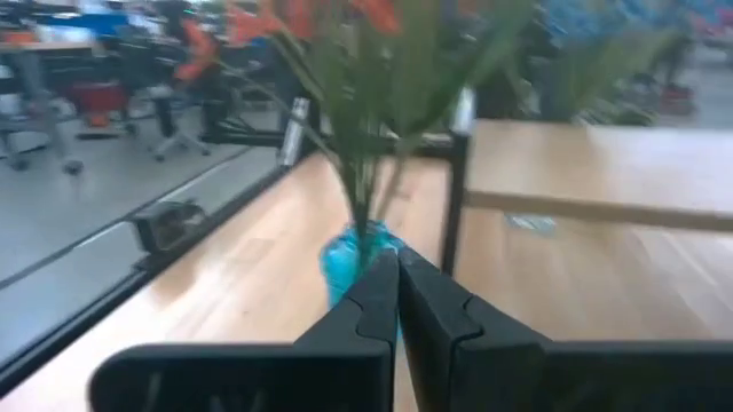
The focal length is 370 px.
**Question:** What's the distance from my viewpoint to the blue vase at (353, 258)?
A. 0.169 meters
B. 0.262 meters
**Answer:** B. 0.262 meters

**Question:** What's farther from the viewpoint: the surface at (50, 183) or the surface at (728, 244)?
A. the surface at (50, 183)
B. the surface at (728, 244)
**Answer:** A. the surface at (50, 183)

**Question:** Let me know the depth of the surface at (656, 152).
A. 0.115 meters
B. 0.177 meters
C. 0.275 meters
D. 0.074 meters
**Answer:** C. 0.275 meters

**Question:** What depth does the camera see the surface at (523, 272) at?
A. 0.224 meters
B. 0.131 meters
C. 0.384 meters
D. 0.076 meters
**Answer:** C. 0.384 meters

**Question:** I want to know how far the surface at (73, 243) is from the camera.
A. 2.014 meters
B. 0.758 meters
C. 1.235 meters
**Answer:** A. 2.014 meters

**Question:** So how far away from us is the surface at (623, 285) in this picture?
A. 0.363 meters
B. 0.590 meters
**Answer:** A. 0.363 meters

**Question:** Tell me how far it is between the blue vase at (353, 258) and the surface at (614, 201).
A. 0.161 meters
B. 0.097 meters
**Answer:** A. 0.161 meters

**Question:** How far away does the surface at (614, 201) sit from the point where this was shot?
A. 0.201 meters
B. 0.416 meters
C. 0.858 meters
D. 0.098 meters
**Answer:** A. 0.201 meters

